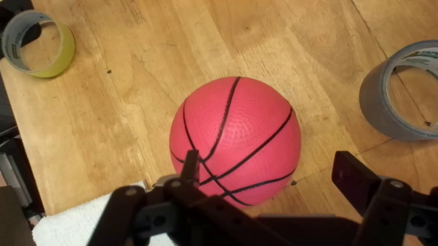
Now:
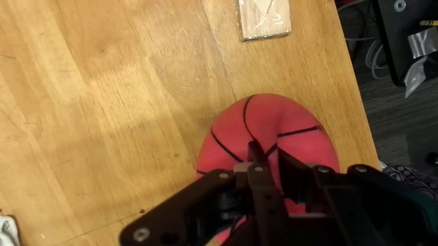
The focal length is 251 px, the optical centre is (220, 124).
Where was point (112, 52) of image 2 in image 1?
[255, 28]
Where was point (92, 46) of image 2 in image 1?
[238, 26]
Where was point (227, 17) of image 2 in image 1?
out of view
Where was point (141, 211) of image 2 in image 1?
[293, 183]
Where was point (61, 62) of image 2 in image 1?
[212, 42]
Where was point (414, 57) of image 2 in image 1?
out of view
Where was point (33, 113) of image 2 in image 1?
[188, 90]
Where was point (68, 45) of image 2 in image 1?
[218, 28]
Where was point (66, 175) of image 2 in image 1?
hidden
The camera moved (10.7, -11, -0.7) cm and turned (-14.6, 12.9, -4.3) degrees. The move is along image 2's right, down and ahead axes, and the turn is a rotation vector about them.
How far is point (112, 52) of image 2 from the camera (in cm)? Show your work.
In image 1: (255, 28)
Lens distortion: small
Corrected for the turn = (255, 28) rotated by (14.6, -12.9, 4.3) degrees = (210, -53)
Shift in y = -53 − 52 = -105 px
Pixels from centre = -53 − 124 = -177 px
Depth = (focal length × move down − pixels from centre × move ahead) ÷ shift = (251 × (-11) − (-177) × (-0.7)) ÷ (-105) = (-2761 − 123.9) ÷ (-105) = -2884.9 ÷ (-105) = 27.5 cm
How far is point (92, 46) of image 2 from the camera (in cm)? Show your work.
In image 1: (238, 26)
Lens distortion: small
Corrected for the turn = (238, 26) rotated by (14.6, -12.9, 4.3) degrees = (191, -59)
Shift in y = -59 − 46 = -105 px
Pixels from centre = -59 − 124 = -183 px
Depth = (focal length × move down − pixels from centre × move ahead) ÷ shift = (251 × (-11) − (-183) × (-0.7)) ÷ (-105) = (-2761 − 128.1) ÷ (-105) = -2889.1 ÷ (-105) = 27.5 cm
